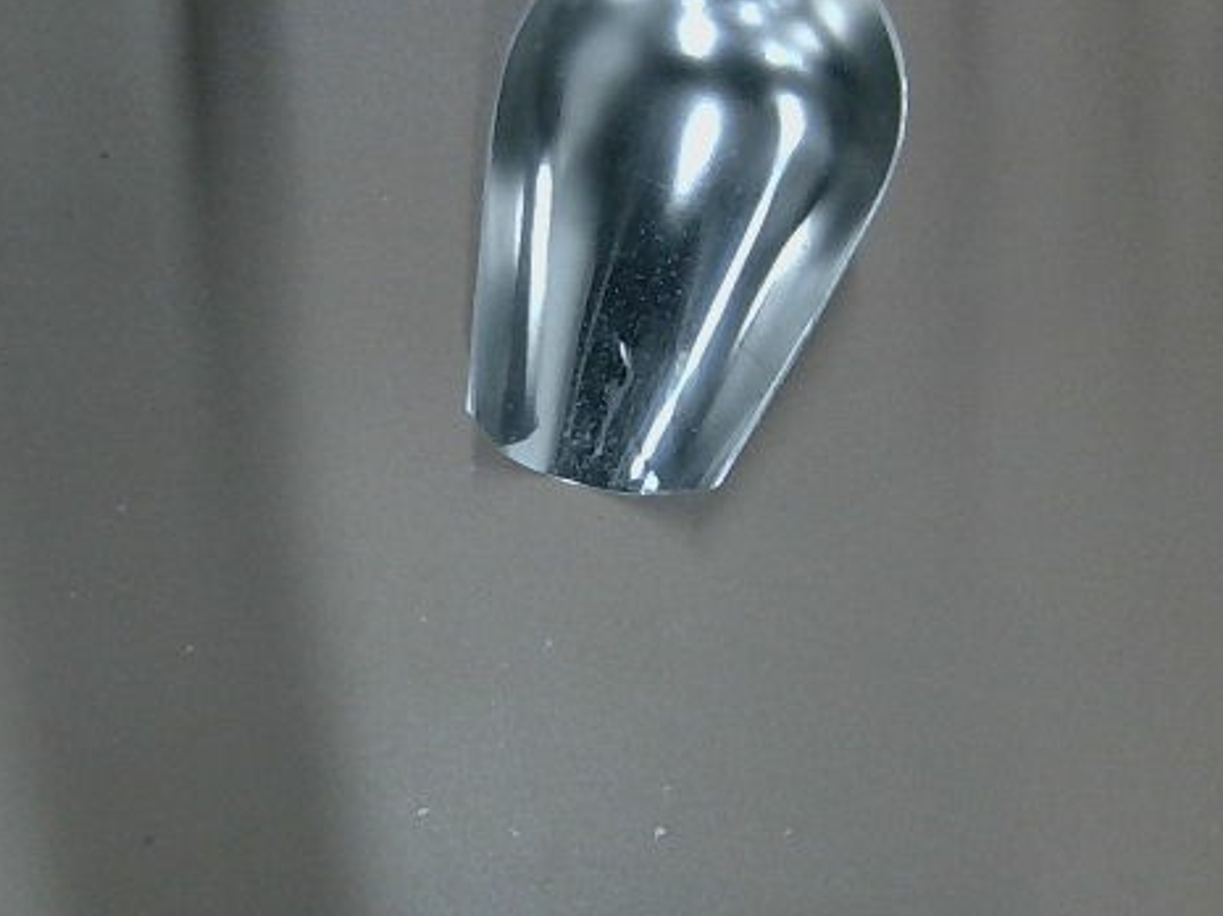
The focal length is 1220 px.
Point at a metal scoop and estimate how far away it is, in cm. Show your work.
Position in the image: (687, 272)
Endpoints: (499, 89), (871, 213)
Apparent span = √((871 - 499)² + (213 - 89)²) = 392 px
Real span ≈ 9.7 cm
Distance = focal length × real span / apparent span = 1220 × 9.7 / 392 = 30.2 cm
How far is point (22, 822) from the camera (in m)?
0.35
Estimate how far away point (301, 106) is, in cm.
32.9
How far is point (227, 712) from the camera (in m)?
0.35
